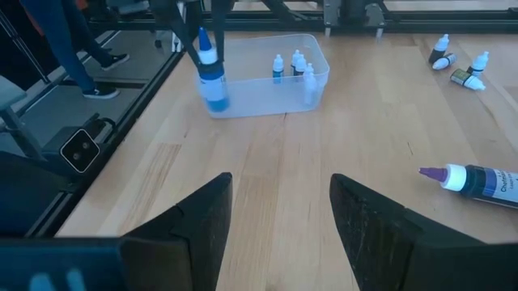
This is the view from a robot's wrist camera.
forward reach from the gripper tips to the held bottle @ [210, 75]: 250 millimetres.
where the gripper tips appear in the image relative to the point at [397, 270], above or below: Above.
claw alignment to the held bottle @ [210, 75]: 72 millimetres left, then 20 millimetres up.
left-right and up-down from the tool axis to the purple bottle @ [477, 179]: 210 millimetres right, then 69 millimetres down.
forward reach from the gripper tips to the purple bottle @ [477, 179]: 136 millimetres.
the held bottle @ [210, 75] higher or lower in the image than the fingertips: Higher.
